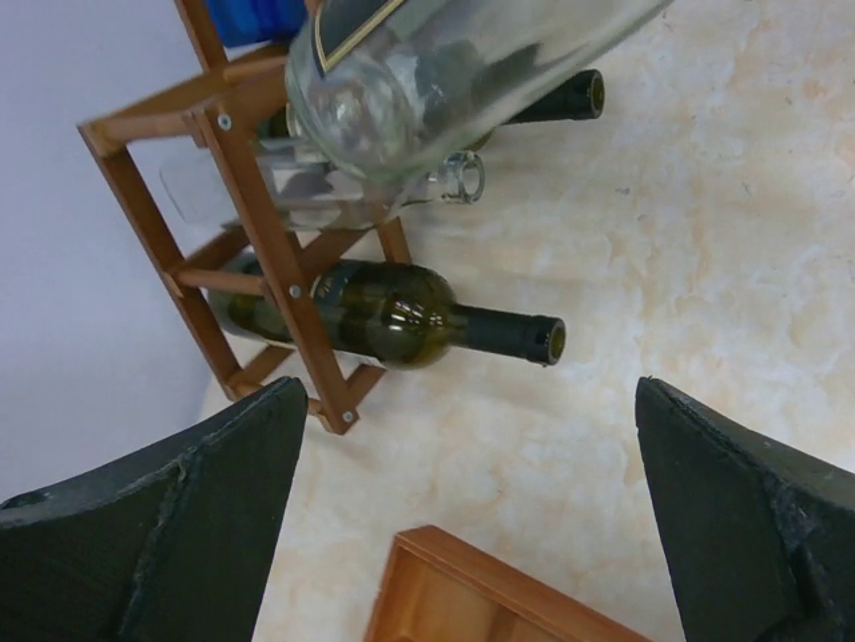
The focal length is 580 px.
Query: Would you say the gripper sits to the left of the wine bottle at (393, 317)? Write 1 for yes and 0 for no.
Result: 0
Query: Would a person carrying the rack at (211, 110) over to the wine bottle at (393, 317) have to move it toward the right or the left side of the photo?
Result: right
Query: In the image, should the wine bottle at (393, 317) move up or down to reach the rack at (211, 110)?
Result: up
